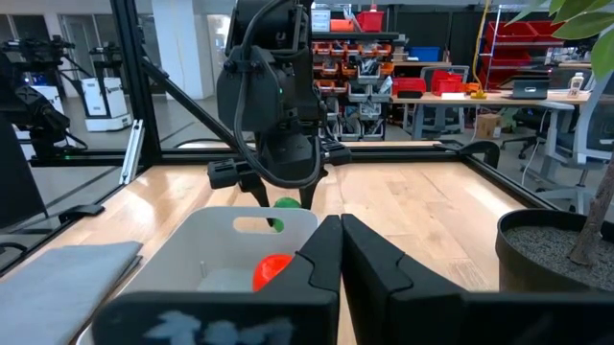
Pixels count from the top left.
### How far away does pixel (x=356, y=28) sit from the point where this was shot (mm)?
approximately 2003 mm

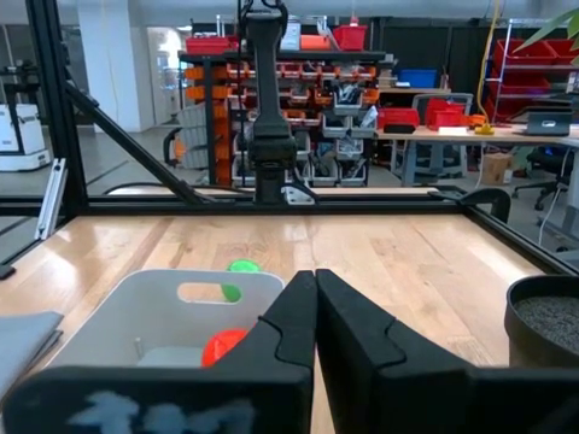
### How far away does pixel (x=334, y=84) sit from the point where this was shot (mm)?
approximately 2060 mm

